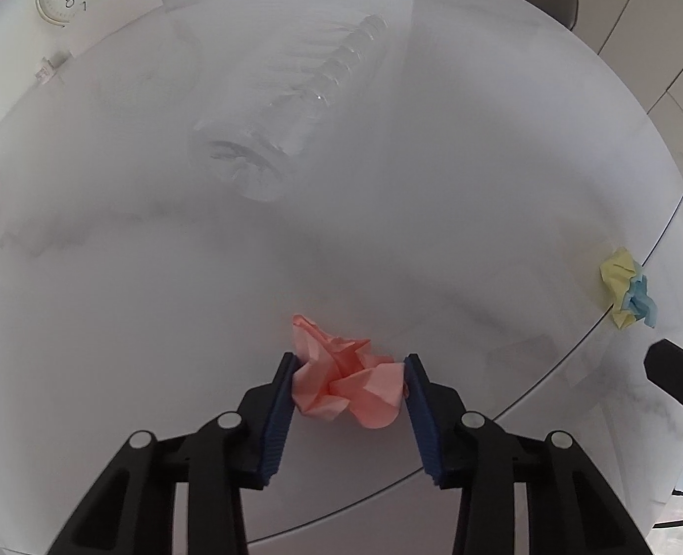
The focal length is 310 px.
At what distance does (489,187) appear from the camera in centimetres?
14.9

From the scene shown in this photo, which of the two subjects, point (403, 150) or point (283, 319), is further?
point (403, 150)

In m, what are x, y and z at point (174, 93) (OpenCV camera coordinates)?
(-0.130, -0.144, 0.180)

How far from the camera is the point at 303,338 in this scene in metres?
0.114

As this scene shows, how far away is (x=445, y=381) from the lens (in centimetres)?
11.9

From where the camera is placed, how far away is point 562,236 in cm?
14.1

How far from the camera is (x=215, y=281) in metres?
0.133

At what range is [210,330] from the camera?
12.6 centimetres

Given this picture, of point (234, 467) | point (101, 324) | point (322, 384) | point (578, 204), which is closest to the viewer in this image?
point (234, 467)

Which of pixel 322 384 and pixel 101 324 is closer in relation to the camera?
pixel 322 384

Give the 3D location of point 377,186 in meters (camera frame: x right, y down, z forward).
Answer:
(0.018, -0.046, 0.148)

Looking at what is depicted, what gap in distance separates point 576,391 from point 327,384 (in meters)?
0.128

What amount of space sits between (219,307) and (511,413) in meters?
0.141

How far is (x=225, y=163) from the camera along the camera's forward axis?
0.505 feet

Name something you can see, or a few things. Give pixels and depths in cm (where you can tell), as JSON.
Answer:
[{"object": "white table", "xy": [404, 216], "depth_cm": 14.2}, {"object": "clear plastic bottle", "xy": [300, 118]}, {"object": "crumpled pink paper", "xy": [343, 380], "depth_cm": 10.4}]

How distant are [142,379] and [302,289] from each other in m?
0.091

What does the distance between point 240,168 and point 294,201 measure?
0.040m

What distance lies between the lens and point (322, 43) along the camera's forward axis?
19.5 centimetres
